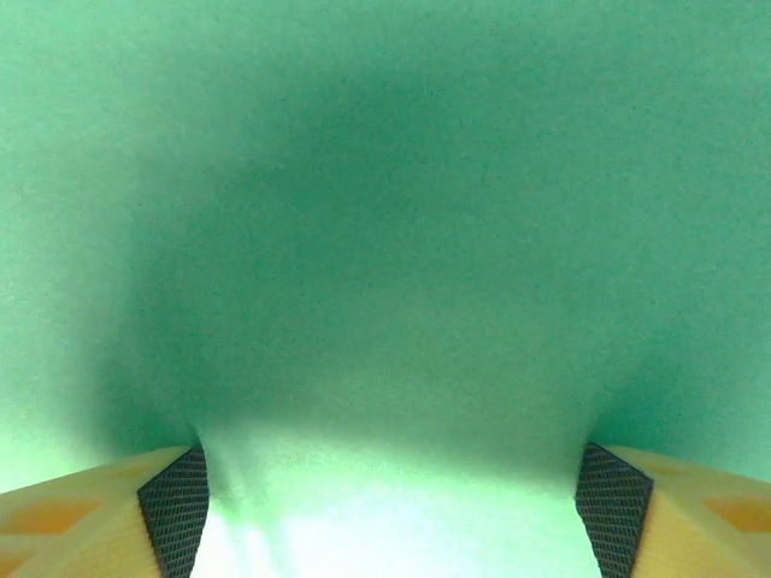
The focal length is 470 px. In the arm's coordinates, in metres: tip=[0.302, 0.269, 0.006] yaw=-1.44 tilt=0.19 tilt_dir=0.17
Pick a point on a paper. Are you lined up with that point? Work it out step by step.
Paper: pixel (386, 241)
Spot straight below the gripper: (394, 468)
Gap right in the image ≈ -0.001 m
Gap up in the image ≈ 0.046 m
Image right, in the arm's axes = (cos(yaw), sin(yaw)) = (cos(-1.44), sin(-1.44)) = (0.130, -0.991)
Image up, in the arm's axes = (-sin(yaw), cos(yaw)) = (0.991, 0.130)
Move = gap right · image right + gap up · image up = -0.001 · (0.130, -0.991) + 0.046 · (0.991, 0.130) = (0.045, 0.007) m
New position = tip + move = (0.302, 0.269) + (0.045, 0.007) = (0.347, 0.276) m
Length of the move = √(0.045² + 0.007²) = 0.046 m
Lined up (within 0.02 m)? 0.046 ≥ 0.02, so no
